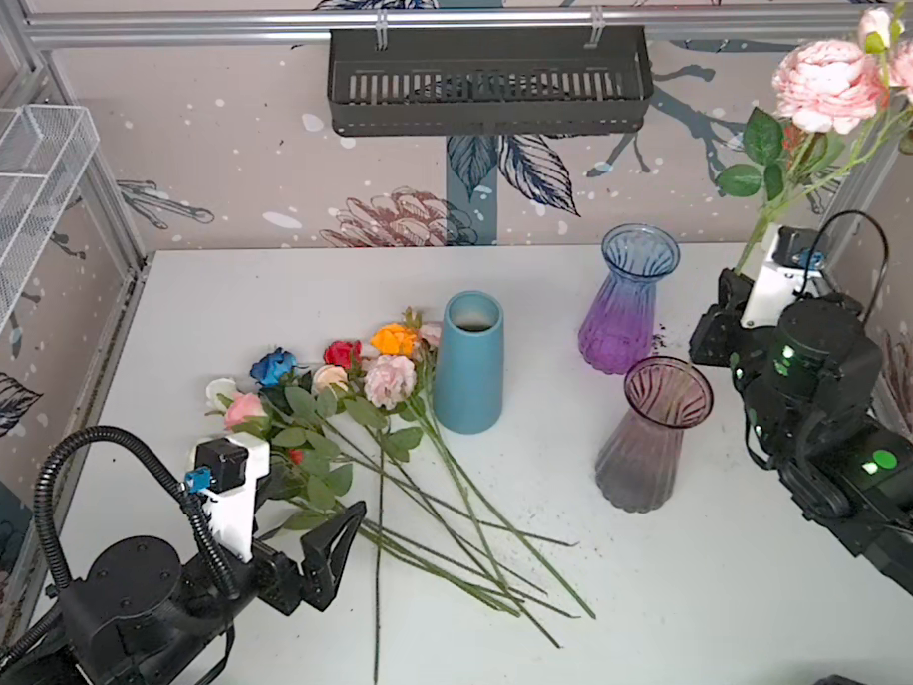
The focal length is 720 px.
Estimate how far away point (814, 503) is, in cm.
52.2
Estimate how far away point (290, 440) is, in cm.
94.5
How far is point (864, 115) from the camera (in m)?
0.560
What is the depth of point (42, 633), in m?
0.495
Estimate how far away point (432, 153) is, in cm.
115.4
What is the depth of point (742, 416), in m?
1.047
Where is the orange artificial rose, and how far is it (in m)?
(398, 339), 1.071 m
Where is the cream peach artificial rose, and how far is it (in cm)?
(327, 375), 103.6 cm
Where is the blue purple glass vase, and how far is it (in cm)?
(635, 255), 99.0 cm
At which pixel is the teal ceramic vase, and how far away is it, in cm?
(471, 349), 88.5 cm
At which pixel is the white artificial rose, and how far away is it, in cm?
(219, 391), 99.3 cm
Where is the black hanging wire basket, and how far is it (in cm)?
(572, 80), 110.4 cm
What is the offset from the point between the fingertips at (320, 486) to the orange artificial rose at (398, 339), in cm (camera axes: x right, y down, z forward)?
4.4, -11.7, 42.3
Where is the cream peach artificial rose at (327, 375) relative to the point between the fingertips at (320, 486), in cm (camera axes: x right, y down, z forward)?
-5.5, -6.6, 38.8
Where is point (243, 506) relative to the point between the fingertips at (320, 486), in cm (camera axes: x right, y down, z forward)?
-4.0, -1.0, -10.4
